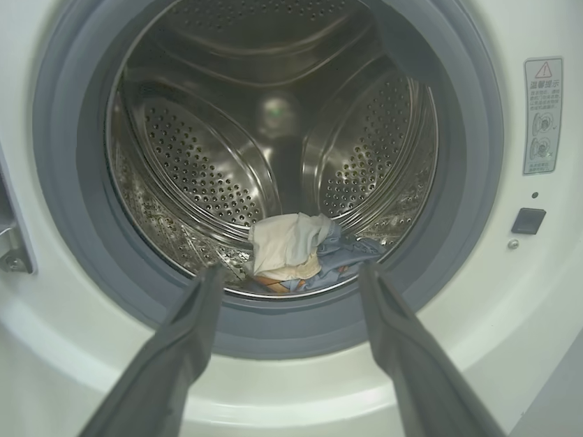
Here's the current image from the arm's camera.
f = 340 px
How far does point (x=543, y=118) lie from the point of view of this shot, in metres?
0.223 m
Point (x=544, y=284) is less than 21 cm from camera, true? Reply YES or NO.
NO
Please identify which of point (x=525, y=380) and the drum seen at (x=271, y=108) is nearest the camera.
point (x=525, y=380)
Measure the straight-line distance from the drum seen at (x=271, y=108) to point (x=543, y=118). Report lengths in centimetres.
37.7 cm
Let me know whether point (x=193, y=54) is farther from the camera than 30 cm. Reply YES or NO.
YES
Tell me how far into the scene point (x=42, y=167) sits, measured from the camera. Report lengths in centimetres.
22.1 cm
